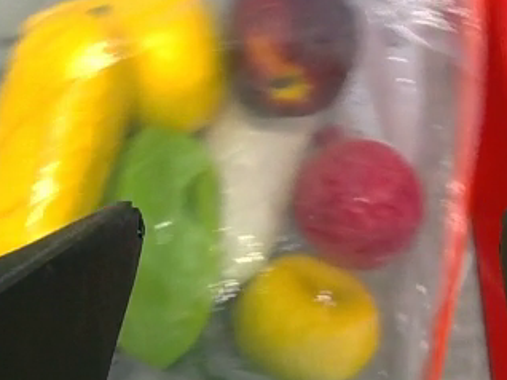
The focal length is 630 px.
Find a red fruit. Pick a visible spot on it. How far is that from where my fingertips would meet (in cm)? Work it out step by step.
Where the fingertips would meet: pixel (318, 220), depth ~ 14.9 cm
Red fruit: pixel (357, 198), depth ~ 29.5 cm
Ahead = object depth - fingertip depth = 29.5 - 14.9 = 14.6 cm
Right of the fingertips ~ 1.3 cm
Down from the fingertips ~ 0.7 cm
Distance = sqrt(ahead**2 + right**2 + down**2) = sqrt(14.6**2 + 1.3**2 + 0.7**2) = 14.7 cm
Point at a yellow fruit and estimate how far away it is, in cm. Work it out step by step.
Position in the image: (305, 316)
Edge pixels: (251, 282), (365, 364)
Size in pixels = sqrt((365 - 251)**2 + (364 - 282)**2) = 140 px
Real size ~ 6.8 cm
Distance = focal length * real size / size in pixels = 630 * 6.8 / 140 = 30.6 cm
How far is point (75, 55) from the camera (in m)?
0.236
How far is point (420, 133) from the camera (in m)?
0.329
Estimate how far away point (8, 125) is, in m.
0.231
